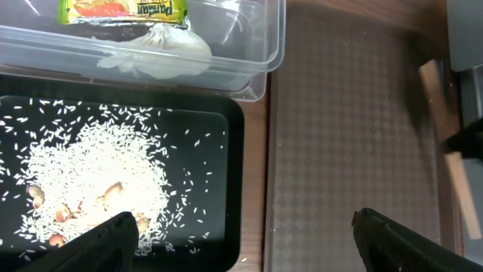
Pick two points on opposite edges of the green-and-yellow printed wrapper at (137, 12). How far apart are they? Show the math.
Real span ~ 13.4 cm
Edge pixels: (59, 12), (186, 12)
Span in pixels = 186 - 59 = 127 px
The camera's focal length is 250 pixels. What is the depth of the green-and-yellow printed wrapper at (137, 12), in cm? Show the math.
Distance from the camera = focal length * real span / span in pixels = 250 * 13.4 / 127 = 26.4 cm
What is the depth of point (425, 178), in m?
0.374
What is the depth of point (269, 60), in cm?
22.3
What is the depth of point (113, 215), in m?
0.265
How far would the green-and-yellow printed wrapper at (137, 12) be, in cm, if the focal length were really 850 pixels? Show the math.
Distance from the camera = focal length * real span / span in pixels = 850 * 13.4 / 127 = 89.7 cm
